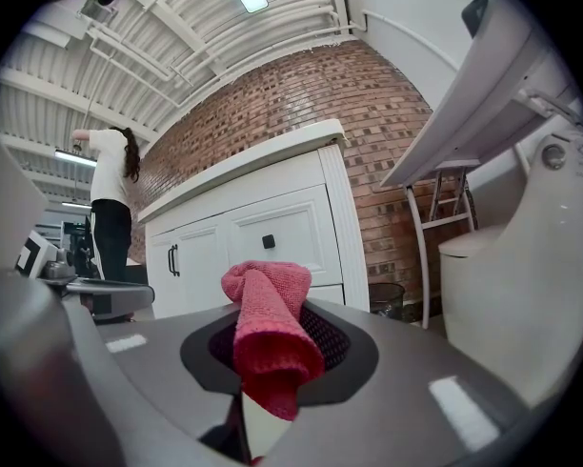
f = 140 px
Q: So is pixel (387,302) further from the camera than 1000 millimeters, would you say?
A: no
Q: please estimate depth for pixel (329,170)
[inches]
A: about 12.2 inches
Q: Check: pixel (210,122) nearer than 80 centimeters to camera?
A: no
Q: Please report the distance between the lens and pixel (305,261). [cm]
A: about 32.6 centimeters
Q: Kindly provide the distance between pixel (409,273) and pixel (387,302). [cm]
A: about 19.4 centimeters
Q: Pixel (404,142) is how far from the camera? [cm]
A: about 64.3 centimeters
